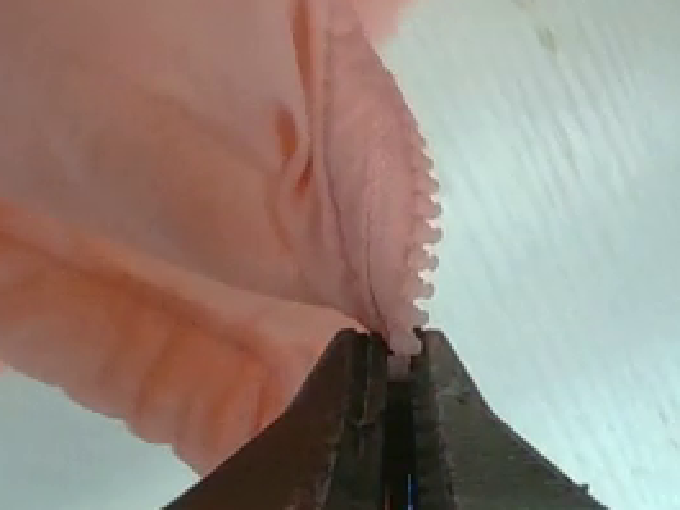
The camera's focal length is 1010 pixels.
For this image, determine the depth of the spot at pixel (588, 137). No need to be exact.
approx. 0.24 meters
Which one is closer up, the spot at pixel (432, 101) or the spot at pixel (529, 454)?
the spot at pixel (529, 454)
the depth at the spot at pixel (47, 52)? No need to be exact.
approx. 0.15 meters
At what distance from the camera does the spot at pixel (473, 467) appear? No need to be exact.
approx. 0.09 meters
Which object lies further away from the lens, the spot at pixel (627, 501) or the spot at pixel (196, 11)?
the spot at pixel (627, 501)
